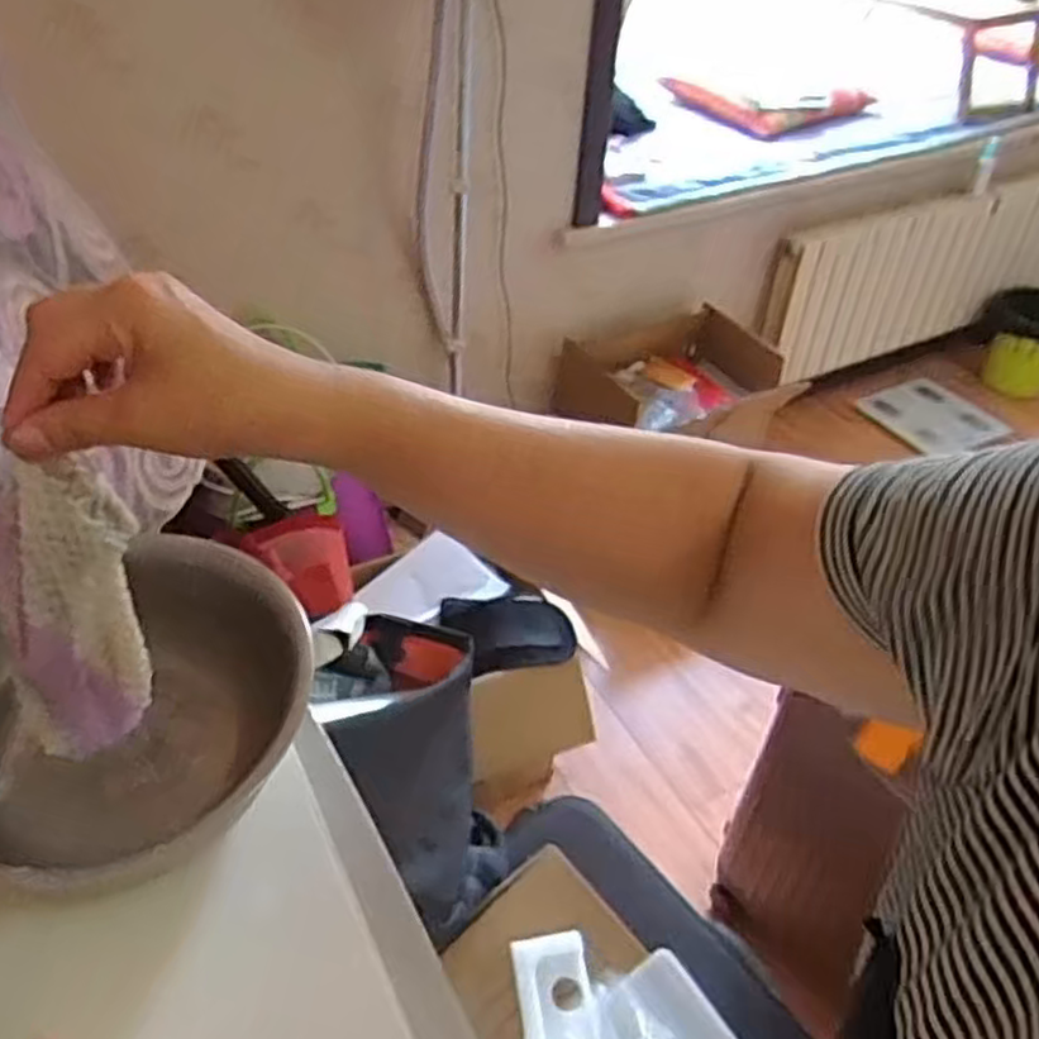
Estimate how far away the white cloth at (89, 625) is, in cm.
40.3
